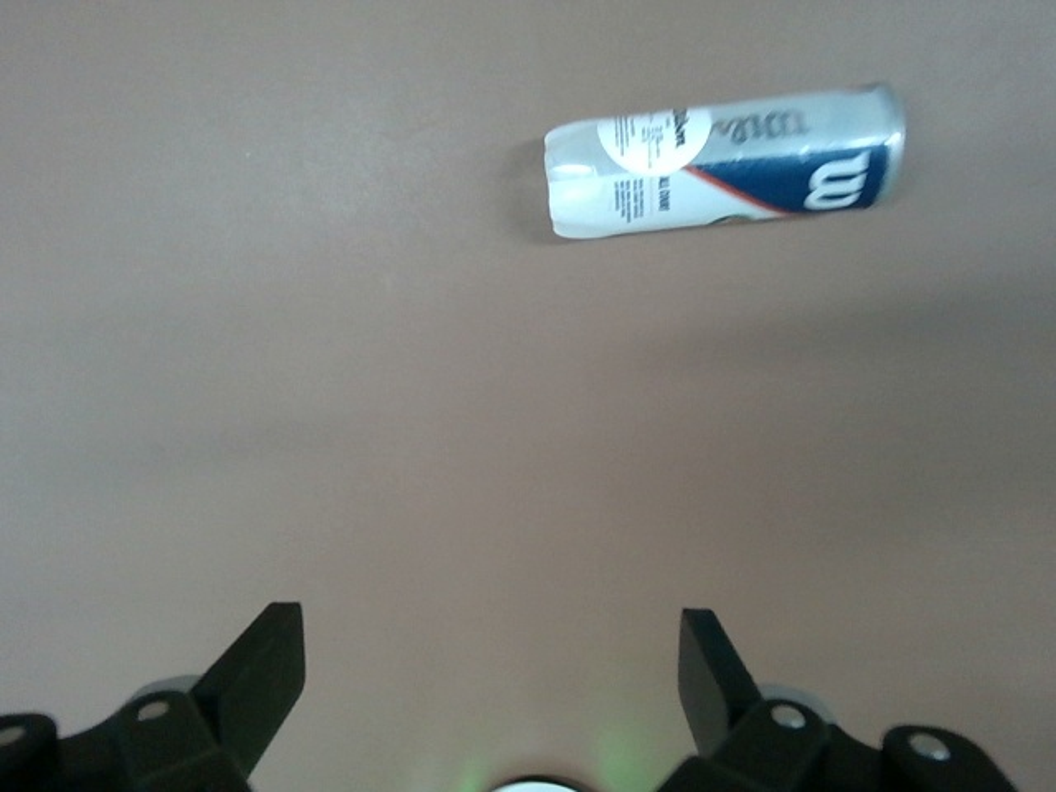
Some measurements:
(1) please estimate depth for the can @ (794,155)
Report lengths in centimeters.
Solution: Around 38.2 centimeters
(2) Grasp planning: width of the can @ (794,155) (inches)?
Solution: Around 2.7 inches
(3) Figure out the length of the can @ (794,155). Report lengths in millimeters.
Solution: Around 215 millimeters
